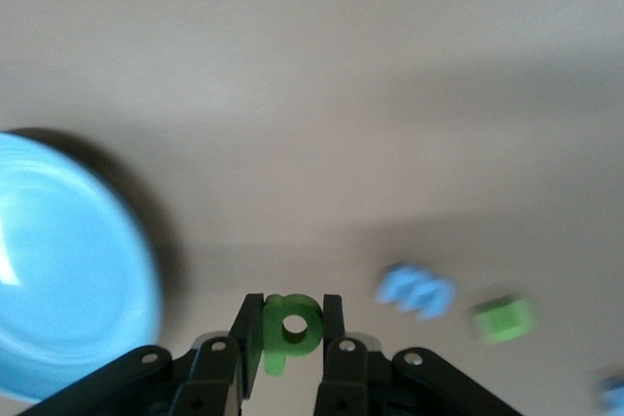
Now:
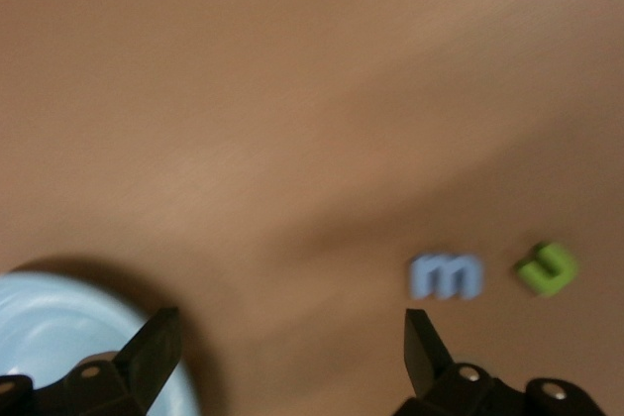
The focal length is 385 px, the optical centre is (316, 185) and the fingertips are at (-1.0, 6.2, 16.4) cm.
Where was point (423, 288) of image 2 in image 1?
[389, 295]
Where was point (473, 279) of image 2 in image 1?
[439, 303]
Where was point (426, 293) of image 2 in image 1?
[389, 300]
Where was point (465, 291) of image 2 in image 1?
[424, 311]
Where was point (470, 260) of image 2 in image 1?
[447, 286]
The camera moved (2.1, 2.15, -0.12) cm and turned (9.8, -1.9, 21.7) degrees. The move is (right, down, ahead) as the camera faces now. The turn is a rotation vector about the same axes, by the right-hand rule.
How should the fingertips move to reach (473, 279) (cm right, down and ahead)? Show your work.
Match in image 1: (439, 303)
Lens distortion: small
With the camera's turn undone = (439, 303) rotated by (-9.8, 1.9, -21.7) degrees = (511, 318)
Disparity in y = 318 - 279 = 39 px
Pixels from centre = 318 - 185 = 133 px
Depth = (focal length * move down - pixels from centre * move ahead) / disparity = (385 * 2.15 - 133 * (-0.12)) / 39 = (827.75 - (-15.96)) / 39 = 843.71 / 39 = 21.6 cm
Right of the camera = (x - centre x) * depth / focal length = (473 - 316) * 21.6 / 385 = 8.8 cm
Down from the camera = (y - centre y) * depth / focal length = (279 - 185) * 21.6 / 385 = 5.3 cm
From the fingertips = (right, down, depth) - fingertips = (8.8, 5.3, 21.6) - (-1.0, 6.2, 16.4) = (9.8, -0.9, 5.2) cm
Between the fingers? no
